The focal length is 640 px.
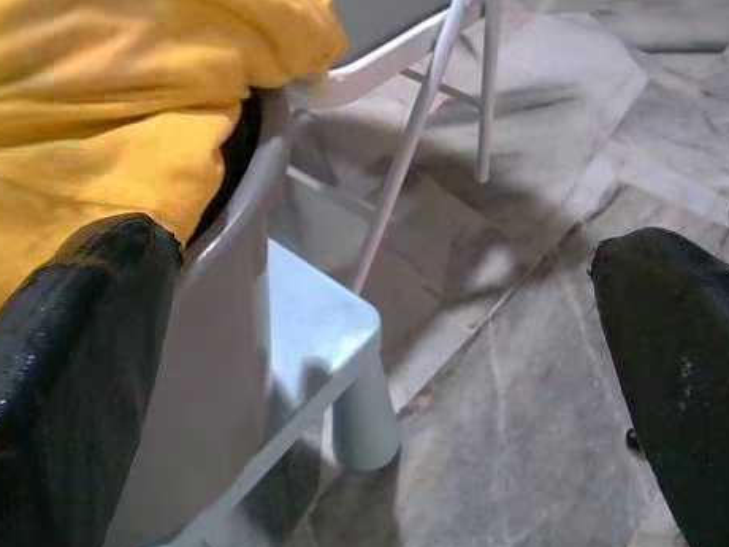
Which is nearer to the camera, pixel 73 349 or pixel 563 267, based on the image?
pixel 73 349

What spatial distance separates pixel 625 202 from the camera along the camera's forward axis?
3.718 feet

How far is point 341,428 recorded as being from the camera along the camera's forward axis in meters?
0.750

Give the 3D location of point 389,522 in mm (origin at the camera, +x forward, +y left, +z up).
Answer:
(774, -29, -293)

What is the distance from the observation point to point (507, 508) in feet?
2.586

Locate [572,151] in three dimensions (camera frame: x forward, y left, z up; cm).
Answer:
(121.7, -39.5, 23.1)

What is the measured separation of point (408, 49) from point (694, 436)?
70.5 centimetres

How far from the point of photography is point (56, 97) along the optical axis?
9.49 inches

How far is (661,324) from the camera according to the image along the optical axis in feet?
0.271

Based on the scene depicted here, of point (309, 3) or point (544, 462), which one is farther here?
point (544, 462)

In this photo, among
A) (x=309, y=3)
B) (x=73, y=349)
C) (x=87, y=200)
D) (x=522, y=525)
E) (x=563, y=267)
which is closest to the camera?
(x=73, y=349)

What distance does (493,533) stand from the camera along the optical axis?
769 millimetres

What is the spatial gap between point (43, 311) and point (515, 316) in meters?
0.938

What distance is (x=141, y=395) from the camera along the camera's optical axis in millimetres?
88

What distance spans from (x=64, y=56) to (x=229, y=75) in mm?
74

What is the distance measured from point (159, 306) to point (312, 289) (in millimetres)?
544

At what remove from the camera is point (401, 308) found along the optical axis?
96.7cm

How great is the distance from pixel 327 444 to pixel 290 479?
62 millimetres

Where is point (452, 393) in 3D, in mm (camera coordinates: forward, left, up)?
(882, -119, -163)

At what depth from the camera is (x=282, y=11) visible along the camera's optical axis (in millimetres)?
307

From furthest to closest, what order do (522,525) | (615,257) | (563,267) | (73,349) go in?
(563,267) → (522,525) → (615,257) → (73,349)

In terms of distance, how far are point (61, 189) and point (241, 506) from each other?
626 mm

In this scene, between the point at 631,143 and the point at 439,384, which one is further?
the point at 631,143
